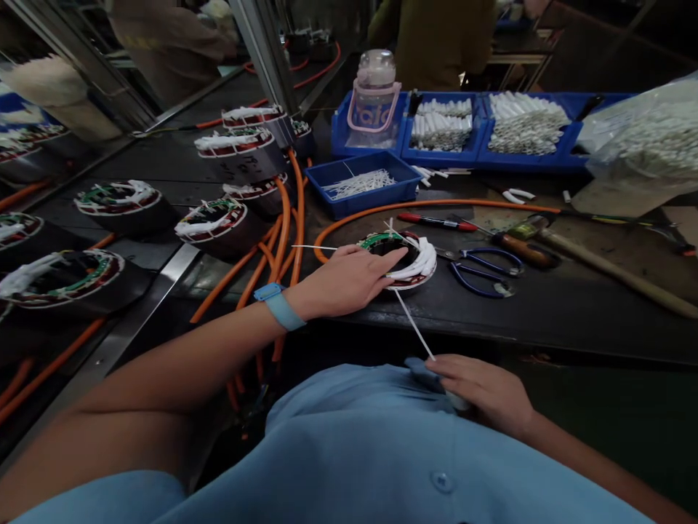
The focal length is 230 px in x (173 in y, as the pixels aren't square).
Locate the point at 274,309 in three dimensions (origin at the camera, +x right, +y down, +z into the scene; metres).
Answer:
(-0.074, 0.064, 0.232)

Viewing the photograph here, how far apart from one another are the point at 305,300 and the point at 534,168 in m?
0.567

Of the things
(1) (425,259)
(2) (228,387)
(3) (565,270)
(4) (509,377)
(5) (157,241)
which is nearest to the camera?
(4) (509,377)

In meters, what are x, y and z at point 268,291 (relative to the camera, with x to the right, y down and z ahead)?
(-0.084, 0.041, 0.242)

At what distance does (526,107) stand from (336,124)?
366 mm

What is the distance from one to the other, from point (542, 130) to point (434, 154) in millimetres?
196

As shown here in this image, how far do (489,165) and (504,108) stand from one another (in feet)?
0.454

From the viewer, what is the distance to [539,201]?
1.463ft

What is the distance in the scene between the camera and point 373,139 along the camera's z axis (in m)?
0.534

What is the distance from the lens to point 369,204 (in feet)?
1.411

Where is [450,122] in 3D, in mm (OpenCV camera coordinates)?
(218, -397, 477)

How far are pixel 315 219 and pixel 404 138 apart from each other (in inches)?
11.65

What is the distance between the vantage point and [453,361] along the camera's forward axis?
9.00 inches

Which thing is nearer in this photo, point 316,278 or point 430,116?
point 316,278

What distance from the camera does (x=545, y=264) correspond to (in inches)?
13.47

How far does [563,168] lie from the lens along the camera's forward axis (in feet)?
1.439

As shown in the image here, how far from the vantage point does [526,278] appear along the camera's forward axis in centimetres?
34.4

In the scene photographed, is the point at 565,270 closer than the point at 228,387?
Yes

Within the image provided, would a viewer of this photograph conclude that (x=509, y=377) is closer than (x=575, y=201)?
Yes

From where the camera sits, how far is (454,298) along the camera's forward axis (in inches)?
13.37

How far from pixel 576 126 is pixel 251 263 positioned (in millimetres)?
677

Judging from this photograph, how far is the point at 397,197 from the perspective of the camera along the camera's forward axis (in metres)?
0.443

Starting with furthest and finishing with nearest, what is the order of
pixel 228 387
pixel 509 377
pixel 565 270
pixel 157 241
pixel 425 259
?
pixel 157 241 → pixel 228 387 → pixel 565 270 → pixel 425 259 → pixel 509 377
